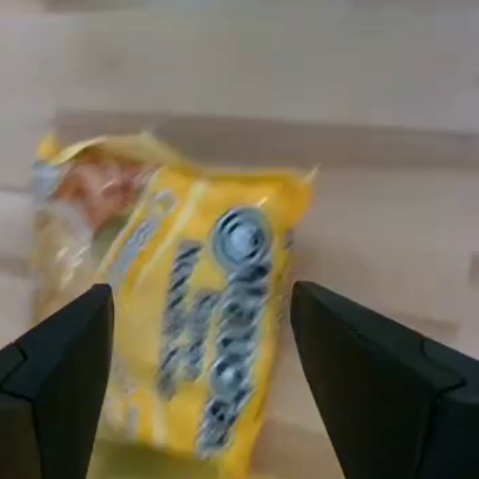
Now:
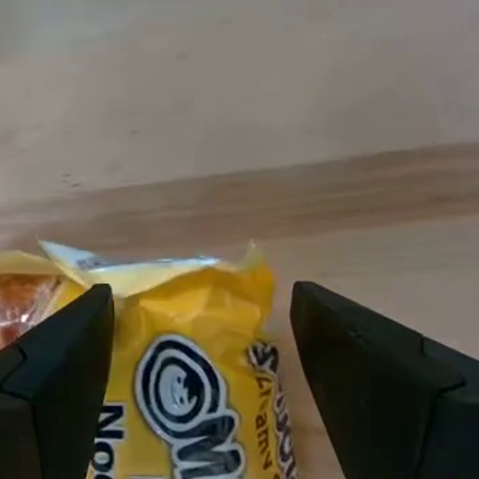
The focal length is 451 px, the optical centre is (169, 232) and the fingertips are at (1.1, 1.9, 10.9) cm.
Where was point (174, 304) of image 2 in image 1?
[251, 192]
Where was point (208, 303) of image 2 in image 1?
[274, 197]
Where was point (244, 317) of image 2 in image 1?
[292, 212]
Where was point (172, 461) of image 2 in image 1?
[226, 284]
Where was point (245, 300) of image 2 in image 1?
[295, 204]
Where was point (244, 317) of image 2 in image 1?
[292, 212]
